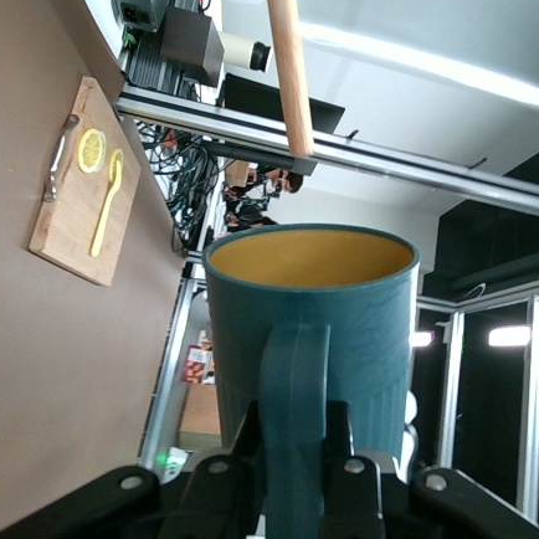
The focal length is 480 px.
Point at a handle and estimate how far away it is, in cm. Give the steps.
Position in the image: (292, 389)
Endpoints: (261, 430), (324, 432)
Size in the image = sqrt((324 - 261)**2 + (432 - 430)**2) = 63 px
Real size ~ 1.6 cm
Distance from the camera = focal length * real size / size in the image = 480 * 1.6 / 63 = 12.2 cm
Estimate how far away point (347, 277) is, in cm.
20.4
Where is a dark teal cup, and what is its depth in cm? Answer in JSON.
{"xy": [312, 302], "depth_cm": 13.5}
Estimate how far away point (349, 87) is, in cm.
350.7
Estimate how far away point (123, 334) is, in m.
1.13
